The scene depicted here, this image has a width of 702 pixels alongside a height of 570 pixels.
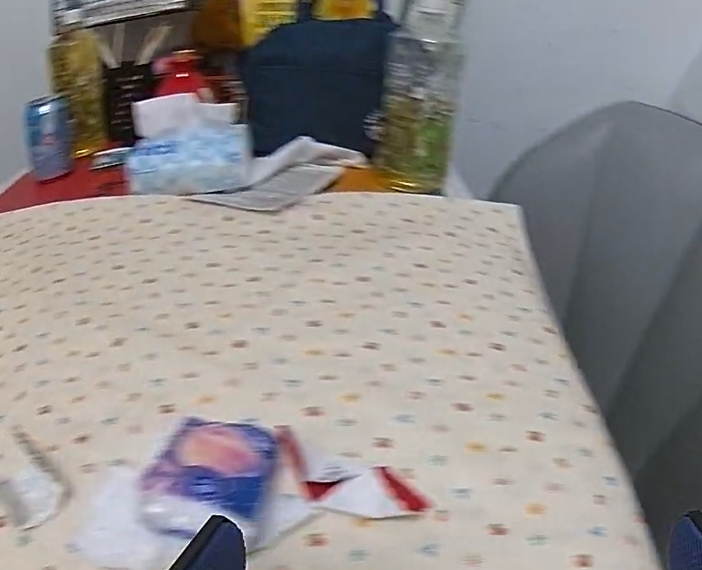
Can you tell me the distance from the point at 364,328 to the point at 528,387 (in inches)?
4.80

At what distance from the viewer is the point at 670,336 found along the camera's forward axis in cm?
53.2

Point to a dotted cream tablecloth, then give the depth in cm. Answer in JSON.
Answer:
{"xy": [316, 337], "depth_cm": 36.8}

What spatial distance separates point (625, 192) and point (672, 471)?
0.341 metres

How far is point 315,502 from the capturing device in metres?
0.250

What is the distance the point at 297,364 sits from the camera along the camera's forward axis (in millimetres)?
343

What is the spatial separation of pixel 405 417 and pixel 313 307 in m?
0.129

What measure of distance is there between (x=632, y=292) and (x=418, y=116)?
1.069ft

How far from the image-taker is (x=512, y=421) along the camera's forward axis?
30.3cm

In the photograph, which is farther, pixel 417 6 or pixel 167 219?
pixel 417 6

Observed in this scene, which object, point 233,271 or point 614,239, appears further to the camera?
point 614,239

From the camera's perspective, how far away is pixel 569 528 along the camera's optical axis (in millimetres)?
234

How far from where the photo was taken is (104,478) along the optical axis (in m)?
0.255

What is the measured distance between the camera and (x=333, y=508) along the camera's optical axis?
0.804 ft

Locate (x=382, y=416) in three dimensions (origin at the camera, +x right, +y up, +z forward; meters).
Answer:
(0.017, -0.076, 0.304)

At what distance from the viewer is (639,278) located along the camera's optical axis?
1.871ft

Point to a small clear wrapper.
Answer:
(28,488)

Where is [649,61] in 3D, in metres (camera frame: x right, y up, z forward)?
(0.584, 0.494, 0.918)

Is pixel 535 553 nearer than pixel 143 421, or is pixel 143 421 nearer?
pixel 535 553
